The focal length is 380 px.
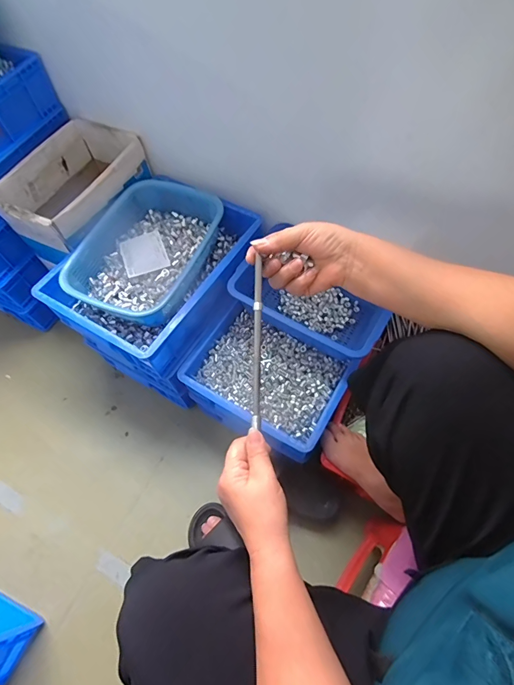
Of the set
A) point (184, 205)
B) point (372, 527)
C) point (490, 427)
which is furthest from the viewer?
point (184, 205)

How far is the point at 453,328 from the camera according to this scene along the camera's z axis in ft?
1.260

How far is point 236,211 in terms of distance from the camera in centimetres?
83.3

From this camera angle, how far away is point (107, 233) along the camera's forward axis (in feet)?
2.728

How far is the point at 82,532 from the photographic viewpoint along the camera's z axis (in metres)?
0.825

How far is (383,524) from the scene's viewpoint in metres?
0.772

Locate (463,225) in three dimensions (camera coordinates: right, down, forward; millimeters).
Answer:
(355, -202, 646)

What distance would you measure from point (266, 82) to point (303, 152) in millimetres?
131

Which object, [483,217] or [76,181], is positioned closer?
[483,217]

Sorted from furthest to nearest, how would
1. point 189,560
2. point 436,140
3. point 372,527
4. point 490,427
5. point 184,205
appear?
point 184,205, point 372,527, point 436,140, point 189,560, point 490,427

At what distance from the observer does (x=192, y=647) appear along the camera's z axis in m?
0.340

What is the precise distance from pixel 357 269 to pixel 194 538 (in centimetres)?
61.9

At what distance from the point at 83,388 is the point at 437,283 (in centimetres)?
89.6

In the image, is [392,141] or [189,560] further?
[392,141]

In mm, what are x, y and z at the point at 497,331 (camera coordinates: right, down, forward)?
(228, -11, 357)

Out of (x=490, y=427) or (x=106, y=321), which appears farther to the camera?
(x=106, y=321)

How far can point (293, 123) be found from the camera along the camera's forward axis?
2.232 ft

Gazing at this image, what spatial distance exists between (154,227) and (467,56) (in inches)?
25.08

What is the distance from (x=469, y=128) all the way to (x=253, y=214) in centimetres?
42.7

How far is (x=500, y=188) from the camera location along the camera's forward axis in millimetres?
560

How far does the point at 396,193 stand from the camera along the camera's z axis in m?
0.678

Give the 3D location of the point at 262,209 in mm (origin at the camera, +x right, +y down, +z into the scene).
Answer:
(13, -307, 865)

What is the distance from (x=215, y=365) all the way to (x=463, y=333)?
51.3cm
